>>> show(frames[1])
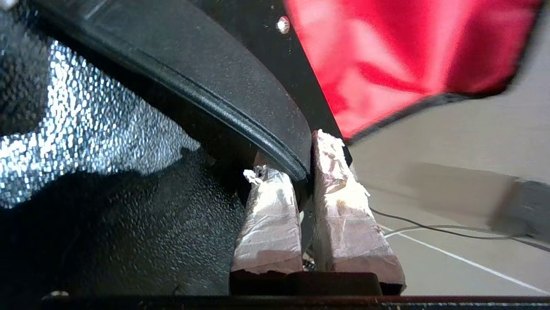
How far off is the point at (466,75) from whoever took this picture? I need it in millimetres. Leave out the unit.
251
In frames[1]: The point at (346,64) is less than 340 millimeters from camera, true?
Yes.
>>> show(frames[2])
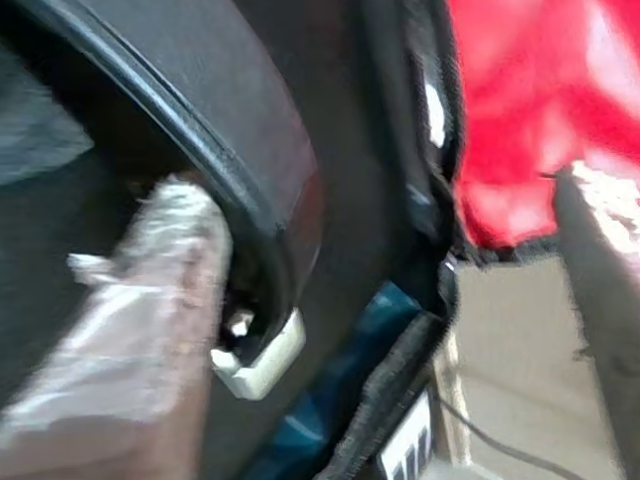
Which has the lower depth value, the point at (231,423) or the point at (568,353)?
point at (231,423)
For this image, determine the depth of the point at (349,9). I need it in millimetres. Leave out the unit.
194
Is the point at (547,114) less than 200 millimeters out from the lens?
No.
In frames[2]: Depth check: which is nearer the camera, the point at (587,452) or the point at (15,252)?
point at (15,252)
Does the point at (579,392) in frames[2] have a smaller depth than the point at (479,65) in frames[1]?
No.
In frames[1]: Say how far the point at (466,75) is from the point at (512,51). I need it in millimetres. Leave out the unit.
37
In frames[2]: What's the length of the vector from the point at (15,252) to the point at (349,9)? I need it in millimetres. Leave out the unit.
121
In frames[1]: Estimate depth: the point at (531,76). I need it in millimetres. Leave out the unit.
227
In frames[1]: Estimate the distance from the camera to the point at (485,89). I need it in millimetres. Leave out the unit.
256
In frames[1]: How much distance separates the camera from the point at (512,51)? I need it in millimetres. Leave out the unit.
218
